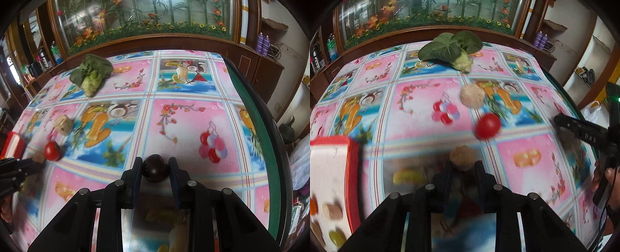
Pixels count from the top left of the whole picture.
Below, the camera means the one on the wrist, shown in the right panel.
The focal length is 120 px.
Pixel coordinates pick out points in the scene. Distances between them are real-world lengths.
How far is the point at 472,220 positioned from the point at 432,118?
0.14 meters

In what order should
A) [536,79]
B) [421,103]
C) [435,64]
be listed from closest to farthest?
[421,103]
[435,64]
[536,79]

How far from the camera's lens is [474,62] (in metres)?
0.26

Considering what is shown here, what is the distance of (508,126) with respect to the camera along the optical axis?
168 mm

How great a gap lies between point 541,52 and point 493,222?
1446 millimetres

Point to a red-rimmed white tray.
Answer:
(351, 155)

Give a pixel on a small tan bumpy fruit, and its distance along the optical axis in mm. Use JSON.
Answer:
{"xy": [462, 158], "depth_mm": 115}

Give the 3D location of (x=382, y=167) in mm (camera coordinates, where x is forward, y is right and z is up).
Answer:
(113, -94, -39)

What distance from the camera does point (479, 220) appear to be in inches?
3.92

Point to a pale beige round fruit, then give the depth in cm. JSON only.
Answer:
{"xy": [472, 96], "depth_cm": 15.5}

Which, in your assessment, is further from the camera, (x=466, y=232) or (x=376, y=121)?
(x=376, y=121)

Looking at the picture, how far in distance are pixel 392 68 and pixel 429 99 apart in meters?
0.17

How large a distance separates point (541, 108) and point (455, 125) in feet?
0.61

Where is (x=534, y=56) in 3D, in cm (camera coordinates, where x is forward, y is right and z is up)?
(90.0, 75.6, 81.9)

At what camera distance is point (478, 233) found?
0.09 meters

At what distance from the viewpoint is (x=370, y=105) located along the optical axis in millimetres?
156

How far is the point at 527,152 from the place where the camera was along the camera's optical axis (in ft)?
0.49

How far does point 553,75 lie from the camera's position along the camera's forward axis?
1078mm

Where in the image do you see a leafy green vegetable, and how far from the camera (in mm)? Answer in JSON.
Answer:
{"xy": [451, 50], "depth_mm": 193}

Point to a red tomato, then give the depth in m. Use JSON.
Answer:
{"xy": [488, 126], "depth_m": 0.131}

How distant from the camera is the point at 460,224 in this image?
3.76 inches
